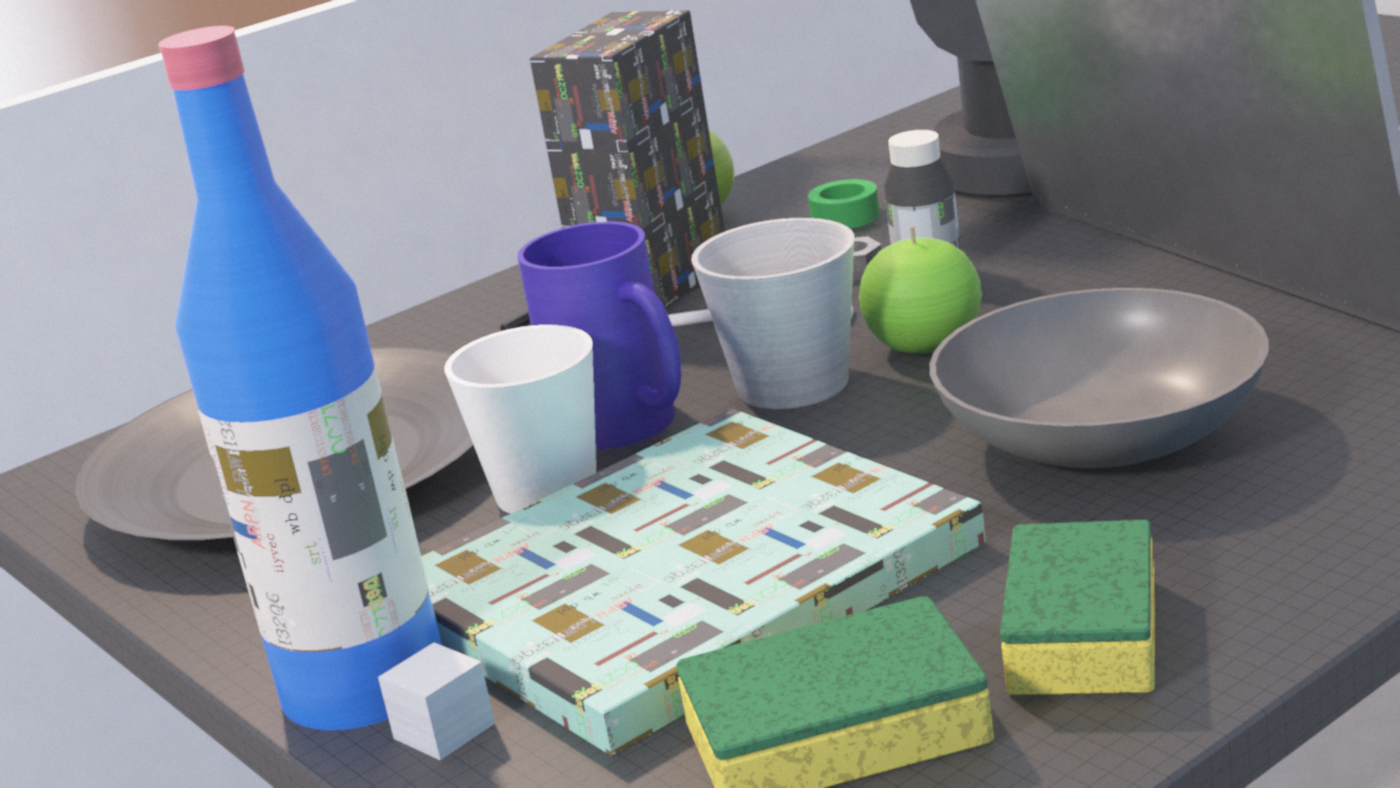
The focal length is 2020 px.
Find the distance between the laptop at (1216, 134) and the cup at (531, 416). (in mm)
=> Approx. 423 mm.
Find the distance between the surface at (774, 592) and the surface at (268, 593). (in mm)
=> Approx. 219 mm.
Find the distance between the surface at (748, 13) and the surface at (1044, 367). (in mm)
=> Approx. 828 mm.
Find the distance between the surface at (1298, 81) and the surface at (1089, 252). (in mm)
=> Approx. 235 mm.
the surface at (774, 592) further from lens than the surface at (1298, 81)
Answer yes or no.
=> No.
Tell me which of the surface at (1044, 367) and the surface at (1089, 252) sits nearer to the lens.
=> The surface at (1044, 367).
